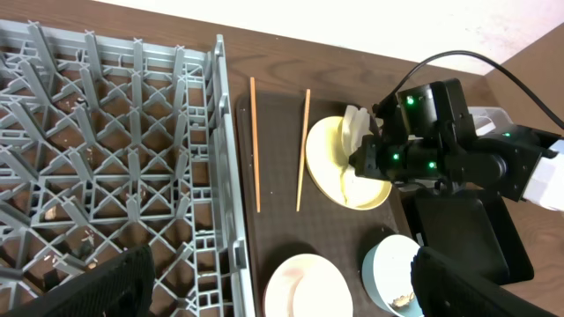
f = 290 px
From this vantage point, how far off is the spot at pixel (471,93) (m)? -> Approximately 0.859 meters
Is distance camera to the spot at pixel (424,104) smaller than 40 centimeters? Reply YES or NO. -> YES
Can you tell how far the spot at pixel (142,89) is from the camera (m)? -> Approximately 0.425 meters
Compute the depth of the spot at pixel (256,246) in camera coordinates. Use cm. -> Approximately 40.7 centimeters
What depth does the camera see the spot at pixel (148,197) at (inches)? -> Approximately 14.5 inches
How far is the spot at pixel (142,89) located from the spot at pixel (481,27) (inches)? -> Approximately 31.9 inches
